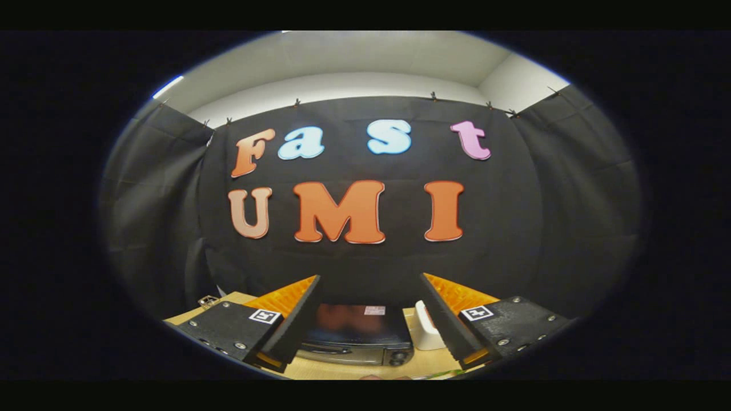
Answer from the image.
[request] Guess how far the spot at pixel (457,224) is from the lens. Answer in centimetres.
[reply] 80.2
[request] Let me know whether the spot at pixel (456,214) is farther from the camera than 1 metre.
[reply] no
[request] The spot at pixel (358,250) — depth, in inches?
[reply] 31.5
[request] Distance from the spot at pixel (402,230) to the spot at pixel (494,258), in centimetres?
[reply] 52.8
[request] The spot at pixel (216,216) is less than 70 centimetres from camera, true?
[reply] no
